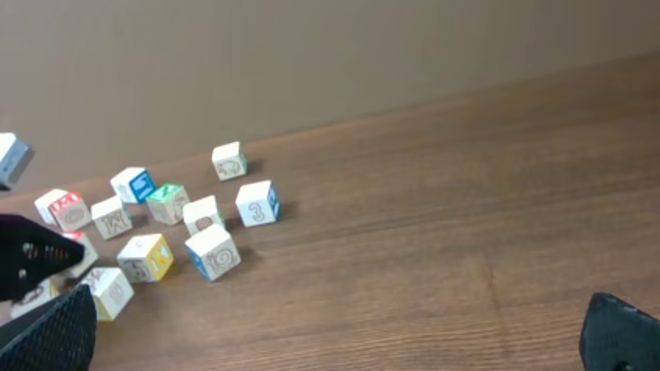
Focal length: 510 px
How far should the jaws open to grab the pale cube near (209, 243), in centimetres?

approx. 3 centimetres

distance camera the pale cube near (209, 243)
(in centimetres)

approx. 41 centimetres

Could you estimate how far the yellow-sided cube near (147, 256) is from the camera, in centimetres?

approx. 42 centimetres

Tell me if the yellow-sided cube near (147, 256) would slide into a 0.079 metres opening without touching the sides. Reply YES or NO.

YES

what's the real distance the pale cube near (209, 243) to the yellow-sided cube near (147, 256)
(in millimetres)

approx. 58 millimetres

